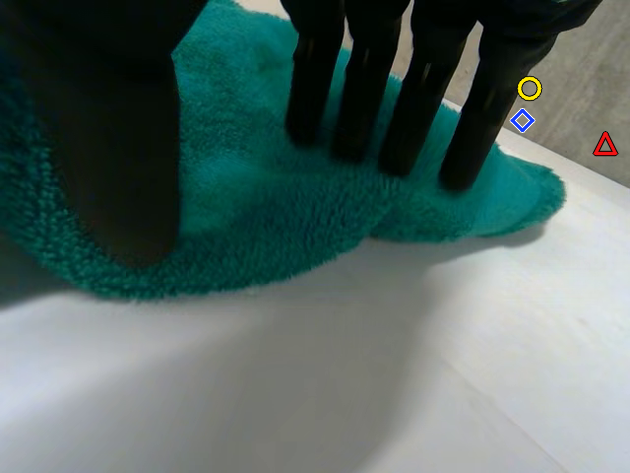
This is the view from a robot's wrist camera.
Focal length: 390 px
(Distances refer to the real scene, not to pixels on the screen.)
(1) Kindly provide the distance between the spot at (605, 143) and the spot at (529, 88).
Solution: roughly 0.131 metres
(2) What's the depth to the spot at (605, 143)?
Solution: It's 0.521 metres away.
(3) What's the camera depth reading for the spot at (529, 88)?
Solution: 0.572 metres.
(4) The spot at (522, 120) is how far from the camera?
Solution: It's 0.587 metres away.
